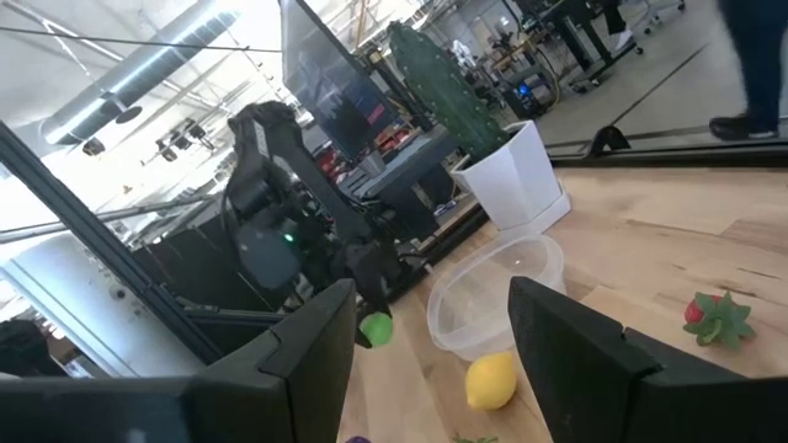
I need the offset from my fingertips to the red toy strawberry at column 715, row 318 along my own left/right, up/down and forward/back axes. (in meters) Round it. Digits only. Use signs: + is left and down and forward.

-0.20, +0.10, +0.13

